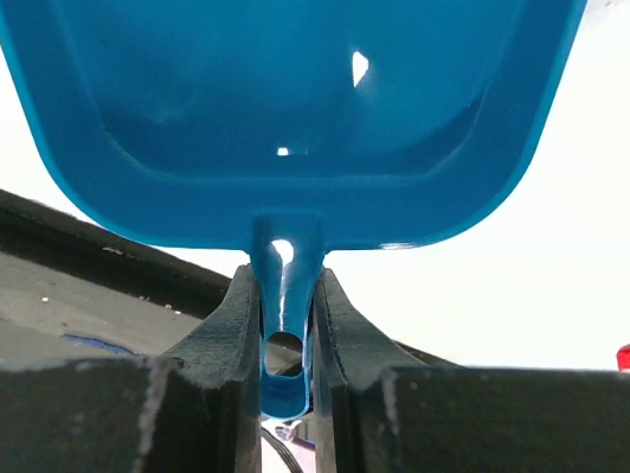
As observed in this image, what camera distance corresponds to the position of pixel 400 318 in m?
0.257

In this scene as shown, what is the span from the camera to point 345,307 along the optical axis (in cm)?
10.8

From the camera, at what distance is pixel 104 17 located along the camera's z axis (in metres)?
0.109

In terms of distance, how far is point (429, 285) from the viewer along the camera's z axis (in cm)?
23.1

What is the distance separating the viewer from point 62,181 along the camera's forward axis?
107 millimetres

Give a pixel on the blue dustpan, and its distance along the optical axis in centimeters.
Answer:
[284,68], 11.9 centimeters

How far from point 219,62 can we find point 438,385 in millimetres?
106

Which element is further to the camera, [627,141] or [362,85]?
[627,141]

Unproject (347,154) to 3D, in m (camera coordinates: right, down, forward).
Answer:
(0.009, -0.023, 0.131)

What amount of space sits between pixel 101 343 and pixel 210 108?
7.88 inches

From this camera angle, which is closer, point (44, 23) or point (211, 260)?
point (44, 23)

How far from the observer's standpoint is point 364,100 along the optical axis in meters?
0.124

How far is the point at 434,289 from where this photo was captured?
0.767 feet

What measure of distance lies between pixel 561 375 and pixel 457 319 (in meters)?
0.234

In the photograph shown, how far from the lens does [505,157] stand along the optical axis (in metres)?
0.117

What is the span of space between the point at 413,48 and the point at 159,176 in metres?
0.076

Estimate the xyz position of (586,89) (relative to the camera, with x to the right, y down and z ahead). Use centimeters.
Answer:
(8.4, -4.5, 14.4)
